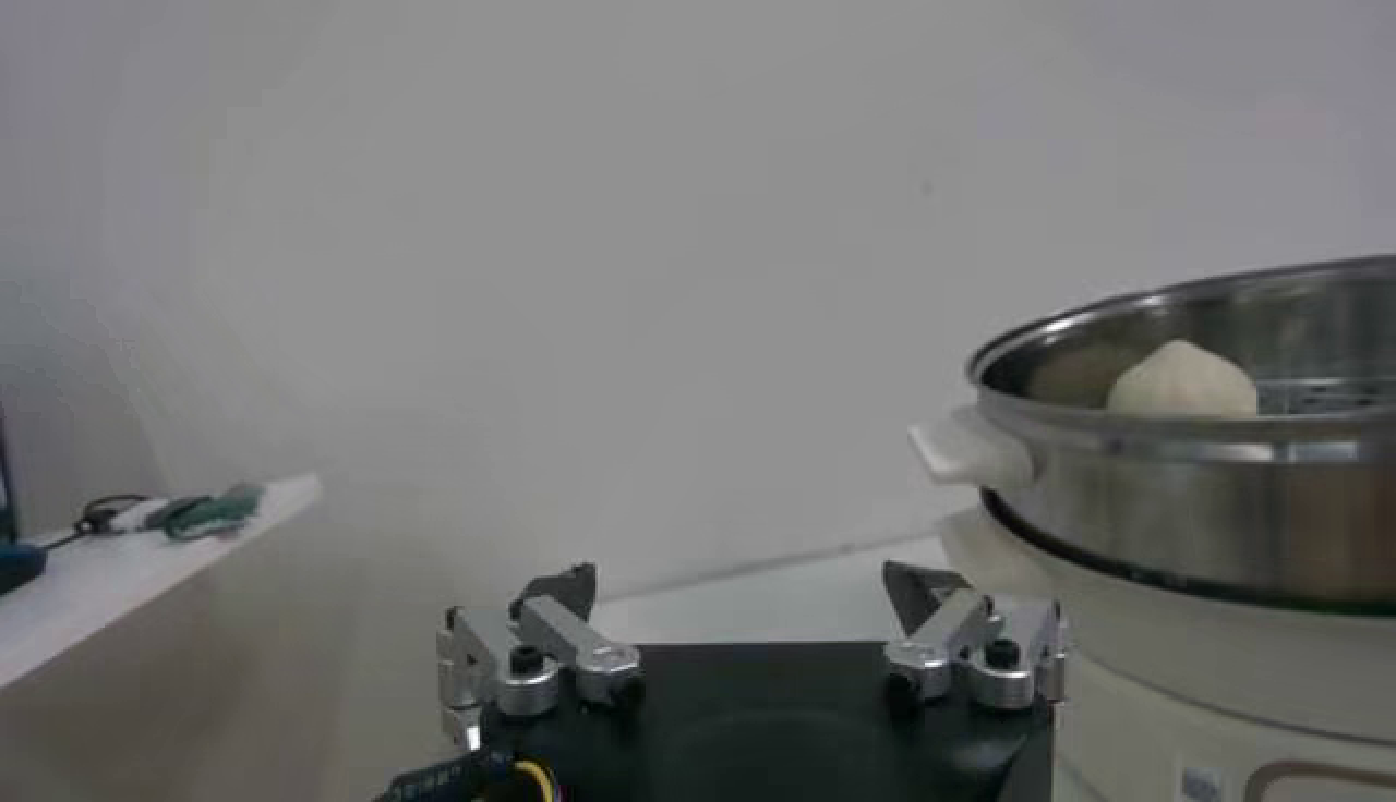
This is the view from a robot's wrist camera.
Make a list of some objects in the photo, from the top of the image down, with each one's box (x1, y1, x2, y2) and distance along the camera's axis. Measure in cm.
white electric steamer pot: [912, 257, 1396, 748]; 25.5 cm
white steamed bun: [1106, 340, 1259, 418]; 39.8 cm
black cable: [41, 493, 148, 551]; 55.5 cm

